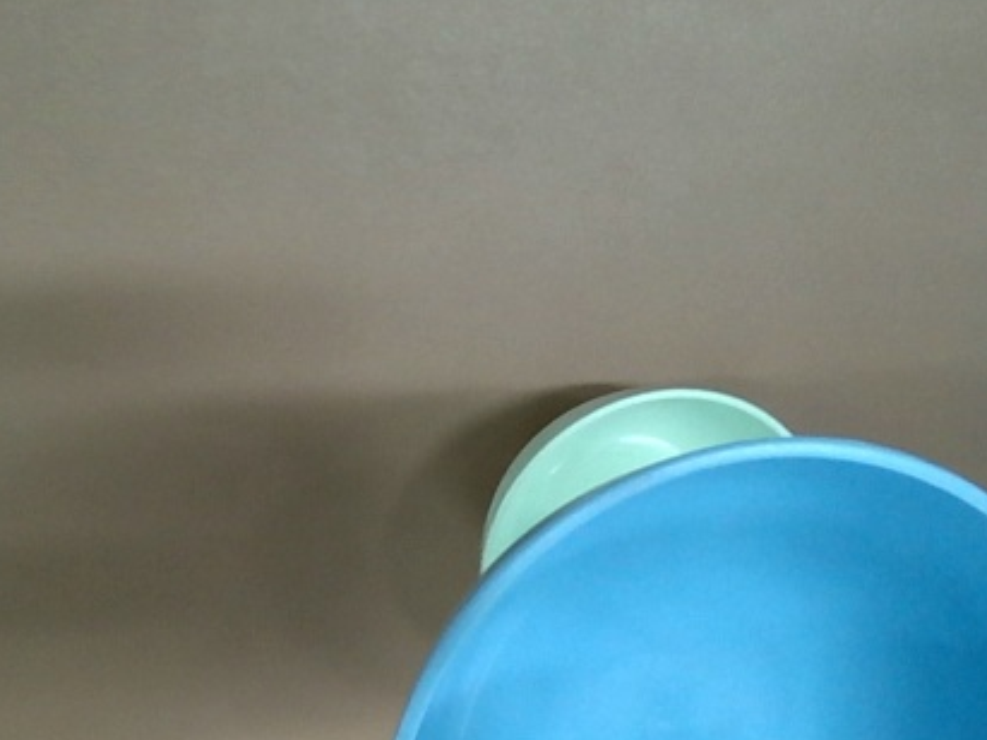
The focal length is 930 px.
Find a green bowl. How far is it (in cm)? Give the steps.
Location: (618, 433)
Endpoints: (491, 506), (735, 397)
Size in pixels = √((735 - 491)² + (506 - 397)²) = 267 px
Physical size ≈ 9.6 cm
Distance = focal length · physical size / size in pixels = 930 · 9.6 / 267 = 33.4 cm
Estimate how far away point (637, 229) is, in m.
0.353
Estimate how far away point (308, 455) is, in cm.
35.9
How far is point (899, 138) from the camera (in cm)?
36.1
